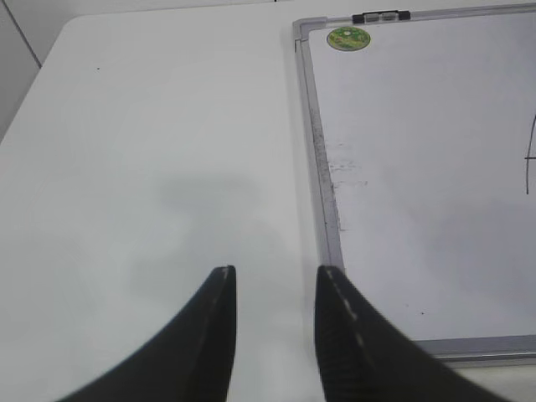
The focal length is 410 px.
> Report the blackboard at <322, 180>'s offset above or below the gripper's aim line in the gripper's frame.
6.4 centimetres down
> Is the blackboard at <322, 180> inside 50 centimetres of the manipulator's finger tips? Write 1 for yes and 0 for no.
1
